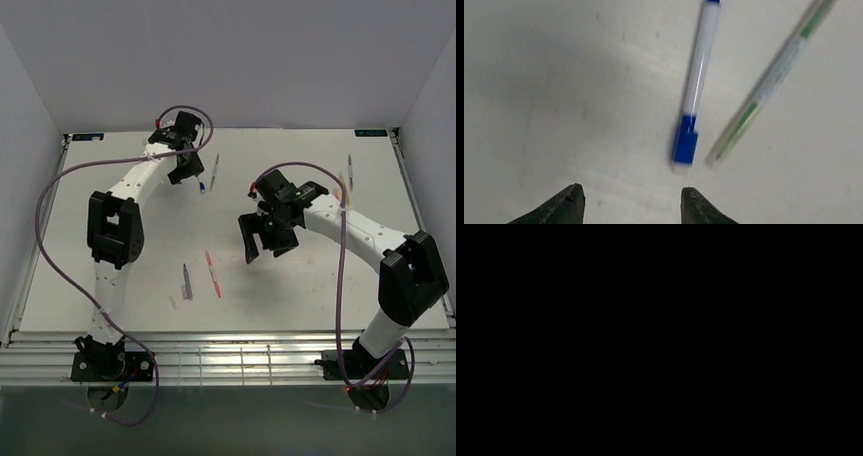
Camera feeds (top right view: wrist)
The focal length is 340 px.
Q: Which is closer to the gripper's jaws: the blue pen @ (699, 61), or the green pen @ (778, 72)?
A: the blue pen
